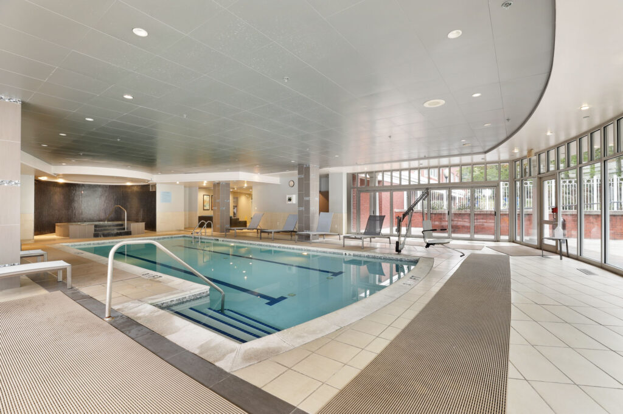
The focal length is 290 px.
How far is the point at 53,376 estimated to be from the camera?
1889mm

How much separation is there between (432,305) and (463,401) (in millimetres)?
1868

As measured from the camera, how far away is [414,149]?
828cm

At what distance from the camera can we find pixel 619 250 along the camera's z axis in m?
5.29

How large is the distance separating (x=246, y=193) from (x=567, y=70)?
782 inches

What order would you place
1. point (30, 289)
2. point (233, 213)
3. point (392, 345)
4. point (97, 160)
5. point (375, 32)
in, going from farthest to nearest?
point (233, 213) > point (97, 160) > point (30, 289) > point (375, 32) > point (392, 345)

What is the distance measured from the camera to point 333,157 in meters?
9.61

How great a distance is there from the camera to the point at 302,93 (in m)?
4.48

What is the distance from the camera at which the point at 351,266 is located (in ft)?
21.7

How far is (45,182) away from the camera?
1327cm

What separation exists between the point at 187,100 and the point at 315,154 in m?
4.98

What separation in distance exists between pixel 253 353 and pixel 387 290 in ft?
7.72

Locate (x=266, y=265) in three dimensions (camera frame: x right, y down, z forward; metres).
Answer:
(-1.07, 1.38, 6.84)

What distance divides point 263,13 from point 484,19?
2042mm

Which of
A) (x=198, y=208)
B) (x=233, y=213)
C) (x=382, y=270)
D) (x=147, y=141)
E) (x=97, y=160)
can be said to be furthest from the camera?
(x=233, y=213)

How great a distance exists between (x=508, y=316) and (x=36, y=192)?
17.3 m

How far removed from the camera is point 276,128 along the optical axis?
6.41 metres

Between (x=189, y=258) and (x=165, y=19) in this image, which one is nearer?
(x=165, y=19)

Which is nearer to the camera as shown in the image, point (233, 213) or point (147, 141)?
point (147, 141)

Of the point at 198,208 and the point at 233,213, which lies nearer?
the point at 198,208

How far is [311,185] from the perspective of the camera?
11.0 m

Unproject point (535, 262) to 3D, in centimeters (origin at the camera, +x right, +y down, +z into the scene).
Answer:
(481, 120, 623)

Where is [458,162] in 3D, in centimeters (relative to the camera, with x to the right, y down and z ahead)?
(526, -159, 1039)
